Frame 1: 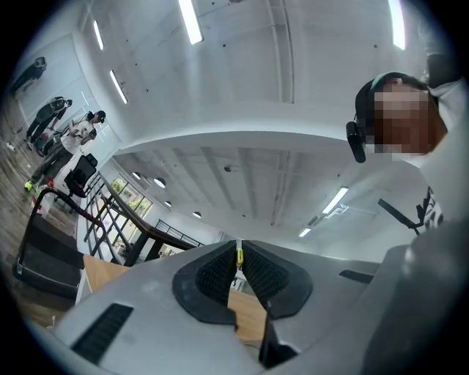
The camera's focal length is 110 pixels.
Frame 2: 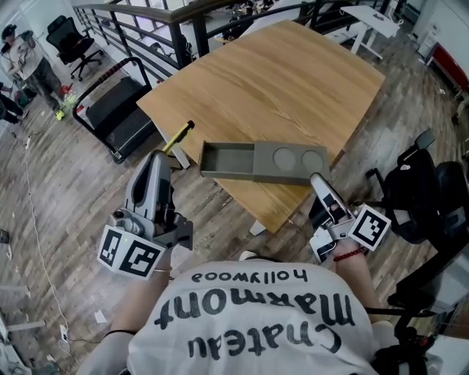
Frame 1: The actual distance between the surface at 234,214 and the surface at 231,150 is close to 449 centimeters.
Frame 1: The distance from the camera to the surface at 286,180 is 311 centimeters.
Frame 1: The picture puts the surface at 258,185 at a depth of 399 centimeters.
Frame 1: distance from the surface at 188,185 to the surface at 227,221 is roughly 312 centimeters
